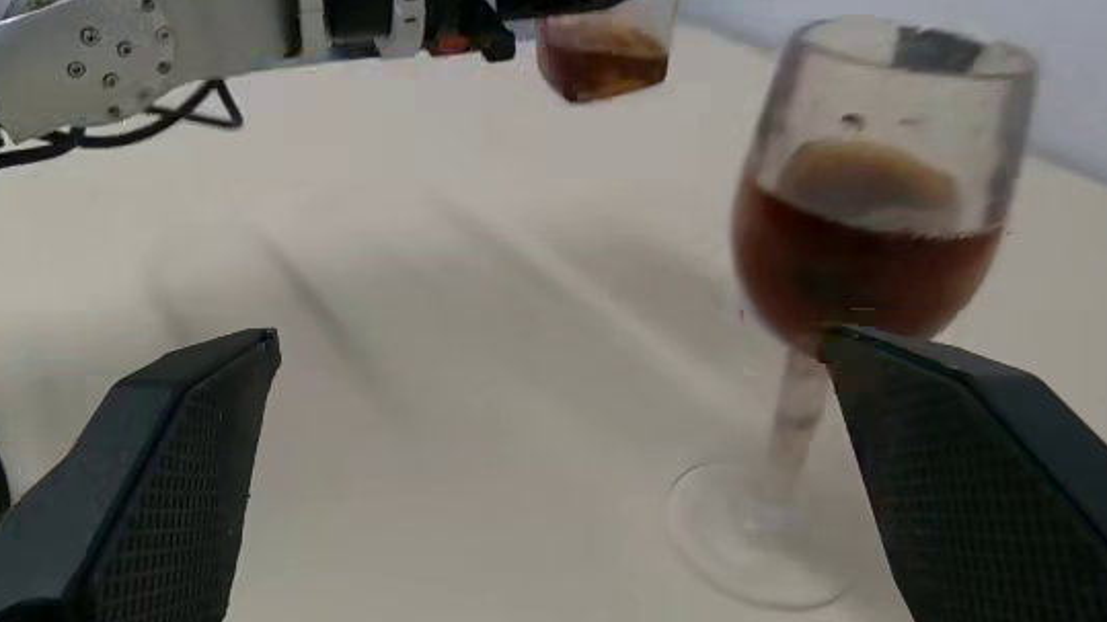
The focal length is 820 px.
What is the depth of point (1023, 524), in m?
0.067
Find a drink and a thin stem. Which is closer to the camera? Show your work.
Drink: pixel (857, 245), depth ≈ 20.1 cm
Thin stem: pixel (802, 401), depth ≈ 26.3 cm
Compare the depths: 20.1 < 26.3
Closer: drink
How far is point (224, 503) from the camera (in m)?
0.082
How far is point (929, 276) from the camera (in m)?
0.202
